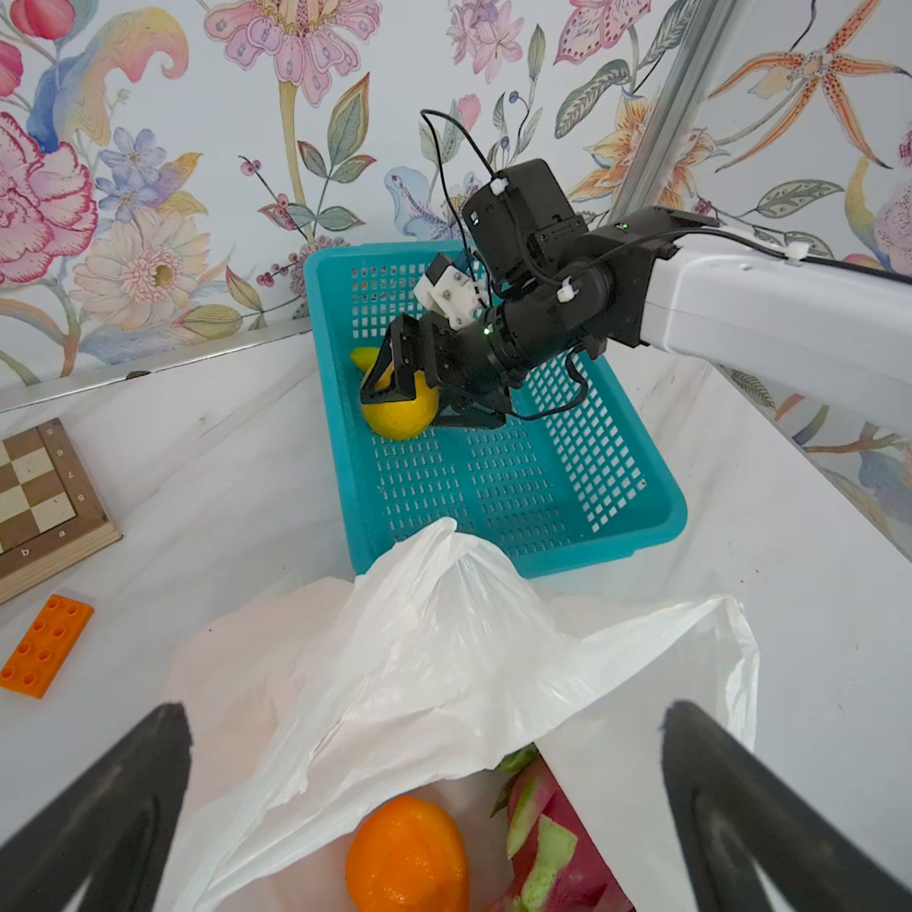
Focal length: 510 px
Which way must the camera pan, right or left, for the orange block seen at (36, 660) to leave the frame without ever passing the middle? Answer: right
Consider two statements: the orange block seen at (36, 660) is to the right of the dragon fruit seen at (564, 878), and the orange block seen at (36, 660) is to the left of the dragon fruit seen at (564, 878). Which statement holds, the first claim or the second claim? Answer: the second claim
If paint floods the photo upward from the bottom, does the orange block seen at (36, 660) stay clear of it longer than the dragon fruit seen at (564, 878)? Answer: yes
